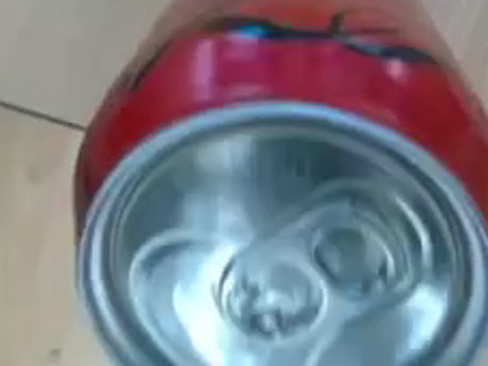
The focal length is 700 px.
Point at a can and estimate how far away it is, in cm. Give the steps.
Position in the image: (295, 188)
Opposite edges: (90, 314), (472, 93)
Size in pixels = √((472 − 90)² + (314 − 93)²) = 441 px
Physical size ≈ 5.9 cm
Distance = focal length × physical size / size in pixels = 700 × 5.9 / 441 = 9.4 cm
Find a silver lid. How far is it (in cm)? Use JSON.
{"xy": [291, 274], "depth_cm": 9.1}
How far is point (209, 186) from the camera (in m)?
0.089
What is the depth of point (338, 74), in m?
0.086
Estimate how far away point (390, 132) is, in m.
0.083
